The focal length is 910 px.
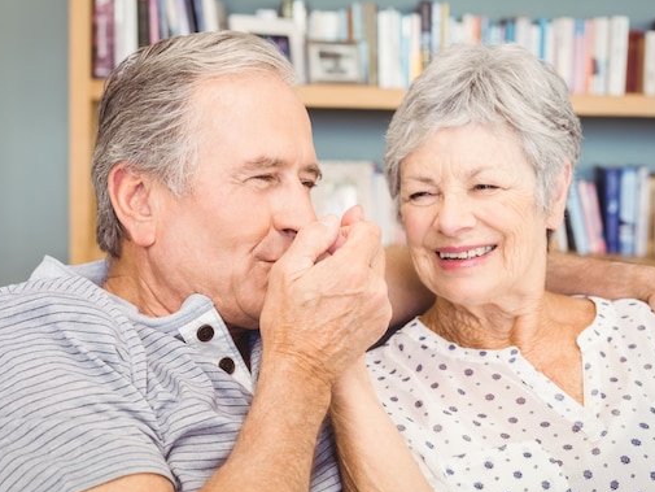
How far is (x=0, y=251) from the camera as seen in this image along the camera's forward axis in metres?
3.18

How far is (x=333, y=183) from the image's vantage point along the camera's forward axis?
9.94ft

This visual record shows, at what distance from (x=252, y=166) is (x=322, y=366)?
305 millimetres

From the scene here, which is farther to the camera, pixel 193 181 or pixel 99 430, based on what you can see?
pixel 193 181

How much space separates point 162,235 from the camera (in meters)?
1.29

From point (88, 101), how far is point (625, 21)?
1.76 meters

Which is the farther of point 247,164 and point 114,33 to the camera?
point 114,33

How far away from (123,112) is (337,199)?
174 cm

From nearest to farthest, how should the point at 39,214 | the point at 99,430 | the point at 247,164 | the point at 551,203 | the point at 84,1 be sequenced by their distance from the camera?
the point at 99,430
the point at 247,164
the point at 551,203
the point at 84,1
the point at 39,214

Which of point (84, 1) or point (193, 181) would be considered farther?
point (84, 1)

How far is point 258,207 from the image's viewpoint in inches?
50.2

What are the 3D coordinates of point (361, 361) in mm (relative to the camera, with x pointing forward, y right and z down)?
(1303, 48, 165)

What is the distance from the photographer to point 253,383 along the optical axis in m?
1.30

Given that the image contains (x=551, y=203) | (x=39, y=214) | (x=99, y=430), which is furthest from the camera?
(x=39, y=214)

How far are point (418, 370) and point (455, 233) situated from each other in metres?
0.25

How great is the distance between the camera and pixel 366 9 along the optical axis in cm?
297

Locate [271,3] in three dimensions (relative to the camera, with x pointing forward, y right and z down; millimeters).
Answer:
(3136, -192, -836)

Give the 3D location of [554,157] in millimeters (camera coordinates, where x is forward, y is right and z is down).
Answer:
(1542, 385, -149)

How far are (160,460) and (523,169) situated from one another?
2.61 ft

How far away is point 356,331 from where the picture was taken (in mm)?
1199

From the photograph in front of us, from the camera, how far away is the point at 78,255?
2.71m

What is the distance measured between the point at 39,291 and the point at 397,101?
186 cm

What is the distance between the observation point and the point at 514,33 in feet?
9.89
